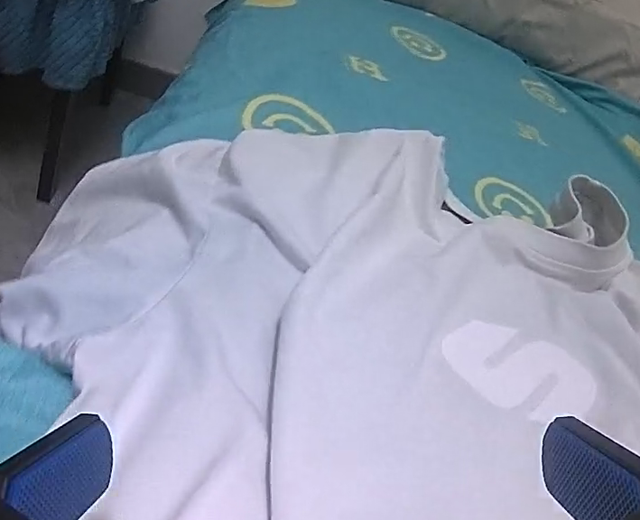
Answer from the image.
<question>Tell me which of the spot at pixel (322,29) and the spot at pixel (341,258) is more distant from the lens.</question>
<answer>spot at pixel (322,29)</answer>
<question>Tell me which of the spot at pixel (516,441) and the spot at pixel (586,170) is more distant from the lens.</question>
<answer>spot at pixel (586,170)</answer>
<question>Tell me which of the spot at pixel (471,480) and the spot at pixel (383,103) is more distant from the lens.</question>
<answer>spot at pixel (383,103)</answer>
<question>How much distance separates the camera from the spot at pixel (224,32), in cm? Just the number.</question>
<answer>68.4</answer>
<question>Give me the direct distance from the spot at pixel (471,480) to the spot at pixel (341,258). Answer in cm. Just the number.</question>
<answer>13.5</answer>
<question>In the actual world, the spot at pixel (383,103) is how far from the spot at pixel (224,32), in cm? Just the number.</question>
<answer>20.0</answer>
<question>Give the 3D distance separating the spot at pixel (586,170) and the spot at pixel (322,29). Answer in cm. Just the number.</question>
<answer>33.6</answer>
